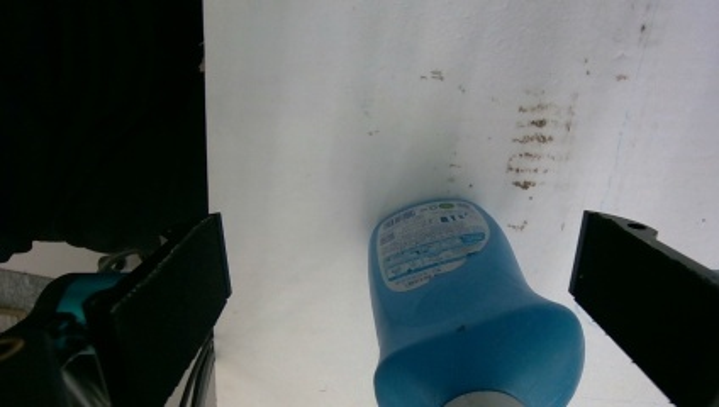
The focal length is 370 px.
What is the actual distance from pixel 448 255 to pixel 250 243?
0.561 ft

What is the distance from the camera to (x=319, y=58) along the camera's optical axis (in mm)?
258

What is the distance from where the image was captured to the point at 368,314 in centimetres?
31.4

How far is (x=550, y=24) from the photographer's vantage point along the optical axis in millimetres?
246

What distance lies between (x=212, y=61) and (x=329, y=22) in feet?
0.291

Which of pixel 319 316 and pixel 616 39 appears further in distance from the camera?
pixel 319 316

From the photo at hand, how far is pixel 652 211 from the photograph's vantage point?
0.279 metres

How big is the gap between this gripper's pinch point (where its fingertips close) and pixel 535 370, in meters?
0.080

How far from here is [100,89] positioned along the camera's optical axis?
32.5cm

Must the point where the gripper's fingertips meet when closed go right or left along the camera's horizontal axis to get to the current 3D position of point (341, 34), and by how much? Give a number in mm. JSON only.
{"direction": "left", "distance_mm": 21}

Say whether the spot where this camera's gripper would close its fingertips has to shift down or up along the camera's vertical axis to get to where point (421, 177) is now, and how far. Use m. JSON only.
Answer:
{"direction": "up", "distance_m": 0.026}

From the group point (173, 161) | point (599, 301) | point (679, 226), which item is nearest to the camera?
point (599, 301)

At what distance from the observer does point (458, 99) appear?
262mm

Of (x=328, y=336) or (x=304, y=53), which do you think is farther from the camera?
(x=328, y=336)

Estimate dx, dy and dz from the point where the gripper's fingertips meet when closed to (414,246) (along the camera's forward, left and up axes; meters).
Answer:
(0.104, -0.024, -0.019)

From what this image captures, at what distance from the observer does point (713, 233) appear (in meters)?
0.281

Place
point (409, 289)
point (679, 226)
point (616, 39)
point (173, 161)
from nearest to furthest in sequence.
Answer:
1. point (409, 289)
2. point (616, 39)
3. point (679, 226)
4. point (173, 161)

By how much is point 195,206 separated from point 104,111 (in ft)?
0.380

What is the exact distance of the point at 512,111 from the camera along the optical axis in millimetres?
262

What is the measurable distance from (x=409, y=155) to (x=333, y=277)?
0.118 m

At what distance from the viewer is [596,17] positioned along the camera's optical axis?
0.798 ft

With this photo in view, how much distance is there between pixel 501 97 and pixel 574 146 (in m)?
0.066

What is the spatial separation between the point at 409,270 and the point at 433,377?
68 millimetres

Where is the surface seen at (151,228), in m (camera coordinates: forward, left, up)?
(0.379, 0.214, -0.026)

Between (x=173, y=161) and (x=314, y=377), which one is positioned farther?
(x=173, y=161)

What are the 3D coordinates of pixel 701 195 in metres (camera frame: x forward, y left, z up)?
(0.274, -0.256, 0.005)

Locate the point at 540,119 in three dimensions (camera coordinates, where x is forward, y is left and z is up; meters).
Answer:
(0.263, -0.130, 0.060)
